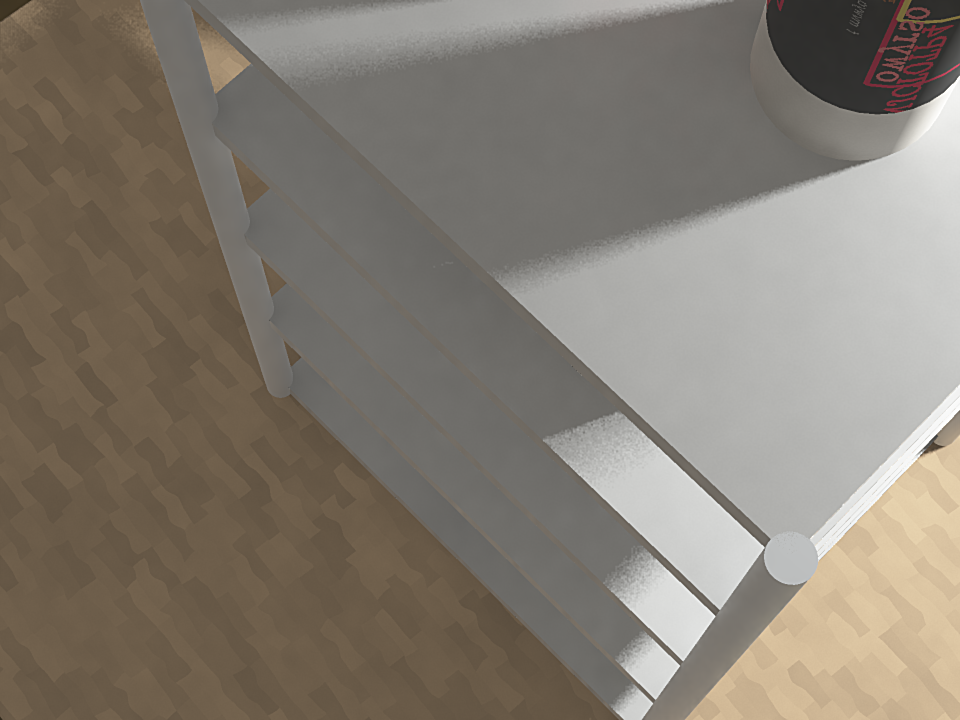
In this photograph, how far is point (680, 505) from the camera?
0.799 meters

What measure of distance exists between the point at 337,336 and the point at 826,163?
1.517 feet

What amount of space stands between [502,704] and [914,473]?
0.314 meters

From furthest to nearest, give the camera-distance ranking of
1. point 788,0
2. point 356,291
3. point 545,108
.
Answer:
point 356,291
point 545,108
point 788,0

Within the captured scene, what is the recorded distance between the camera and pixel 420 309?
2.708ft

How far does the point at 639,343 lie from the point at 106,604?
628 mm

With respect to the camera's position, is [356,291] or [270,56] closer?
[270,56]

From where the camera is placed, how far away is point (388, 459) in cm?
122.3

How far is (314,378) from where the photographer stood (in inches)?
48.83

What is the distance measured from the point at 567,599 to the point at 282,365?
0.258m

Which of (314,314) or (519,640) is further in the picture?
(519,640)

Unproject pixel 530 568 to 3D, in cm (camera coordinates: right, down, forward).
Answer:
(2.9, 11.9, 106.4)

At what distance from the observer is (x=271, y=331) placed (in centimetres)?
112.9

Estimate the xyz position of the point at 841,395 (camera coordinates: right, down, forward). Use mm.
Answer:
(130, 13, 673)

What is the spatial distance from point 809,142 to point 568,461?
0.185 meters

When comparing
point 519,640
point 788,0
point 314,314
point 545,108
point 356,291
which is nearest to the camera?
point 788,0

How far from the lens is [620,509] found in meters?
0.798

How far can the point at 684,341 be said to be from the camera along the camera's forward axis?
2.228 ft

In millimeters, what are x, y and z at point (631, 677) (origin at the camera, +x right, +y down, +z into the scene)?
(85, 178, 1049)

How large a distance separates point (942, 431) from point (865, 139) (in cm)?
57.5

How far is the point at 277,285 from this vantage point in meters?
1.275

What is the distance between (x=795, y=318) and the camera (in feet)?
2.239

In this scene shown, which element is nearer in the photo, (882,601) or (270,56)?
(270,56)
